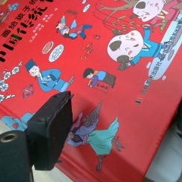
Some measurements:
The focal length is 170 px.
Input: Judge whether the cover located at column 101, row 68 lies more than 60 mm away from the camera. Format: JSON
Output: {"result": true}
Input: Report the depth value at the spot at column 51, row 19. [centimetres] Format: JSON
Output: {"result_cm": 15.5}
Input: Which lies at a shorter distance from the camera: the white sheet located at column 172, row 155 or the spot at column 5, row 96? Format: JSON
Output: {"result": "white sheet located at column 172, row 155"}
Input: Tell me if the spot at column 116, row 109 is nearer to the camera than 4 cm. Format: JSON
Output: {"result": false}
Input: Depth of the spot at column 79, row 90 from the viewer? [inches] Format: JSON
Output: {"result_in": 4.1}
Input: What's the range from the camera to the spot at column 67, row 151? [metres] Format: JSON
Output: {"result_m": 0.094}
